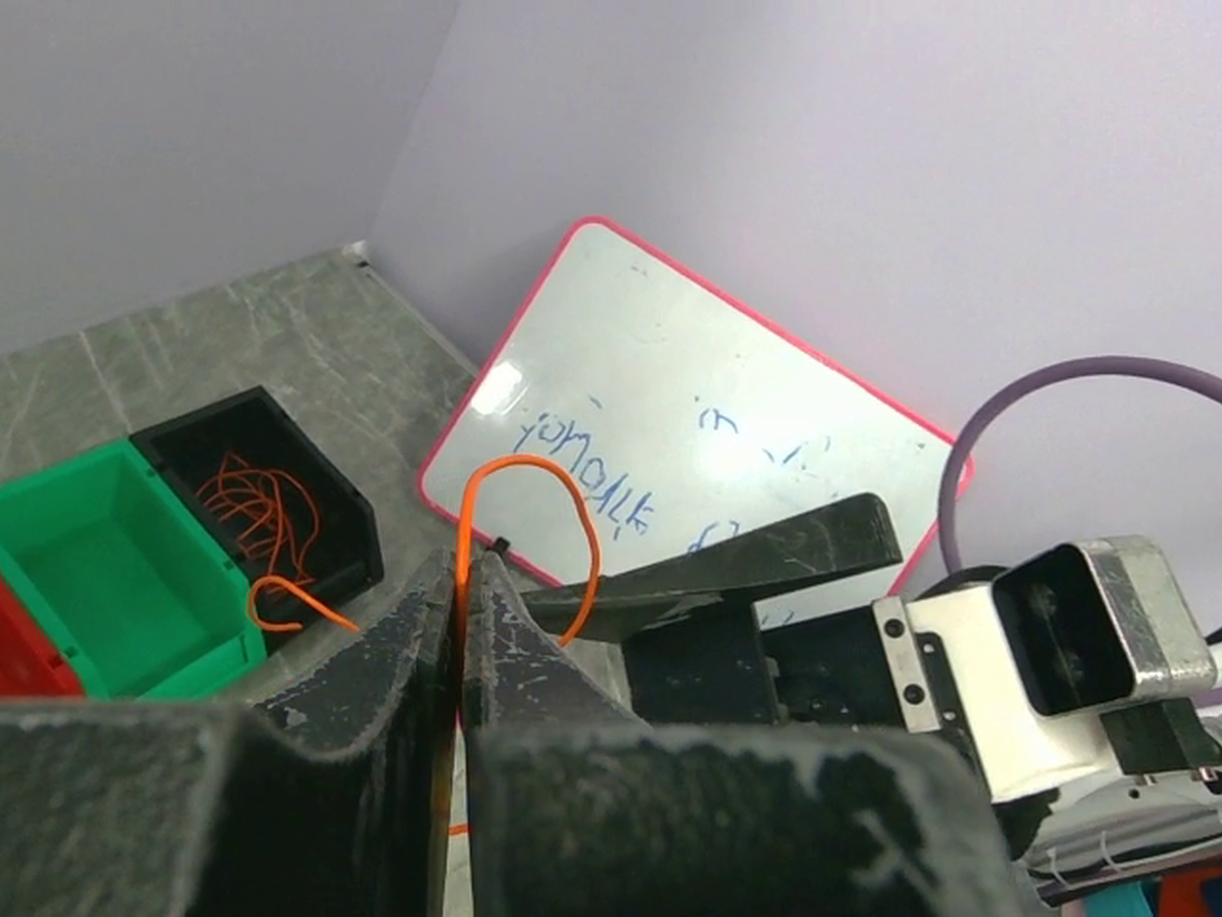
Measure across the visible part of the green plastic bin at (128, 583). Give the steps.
Physical span ~ 11.8 cm
Edge pixels: (44, 631), (194, 519)
Span in pixels = sqrt((194 - 44)**2 + (631 - 519)**2) = 187 px
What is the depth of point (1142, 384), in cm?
63.1
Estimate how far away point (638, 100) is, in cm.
75.3
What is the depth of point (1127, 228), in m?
0.596
